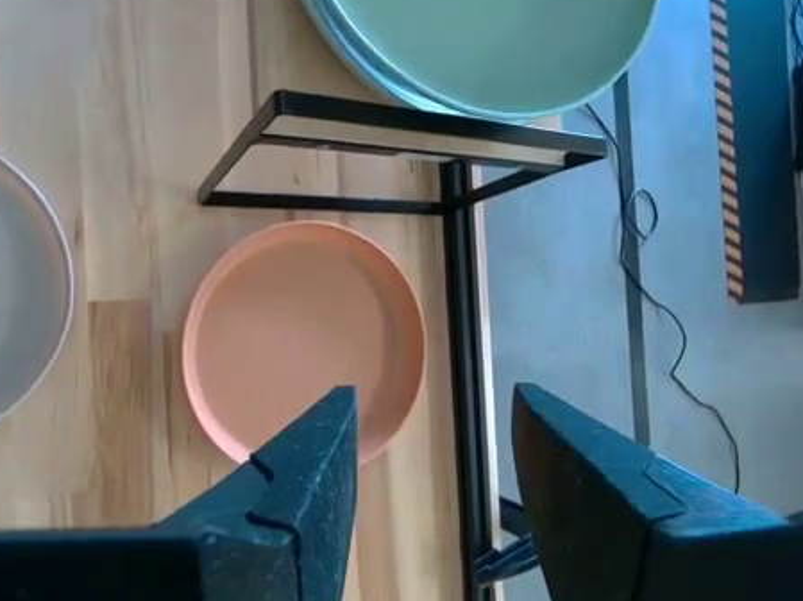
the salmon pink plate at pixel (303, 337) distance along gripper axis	305 mm
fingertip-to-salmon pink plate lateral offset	left by 72 mm
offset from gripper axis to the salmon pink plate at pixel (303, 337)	left by 72 mm, then down by 117 mm
